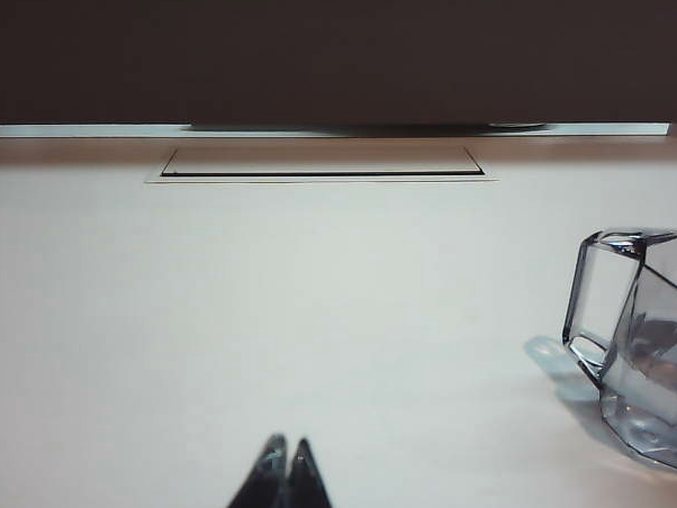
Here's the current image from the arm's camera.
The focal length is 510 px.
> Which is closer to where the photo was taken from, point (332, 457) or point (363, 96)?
Point (332, 457).
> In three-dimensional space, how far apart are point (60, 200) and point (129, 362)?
11.1 inches.
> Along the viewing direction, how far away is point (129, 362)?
12.9 inches.
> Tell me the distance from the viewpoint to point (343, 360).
13.0 inches.
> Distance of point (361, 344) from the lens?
13.5 inches.
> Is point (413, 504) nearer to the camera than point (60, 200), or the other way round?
Point (413, 504).
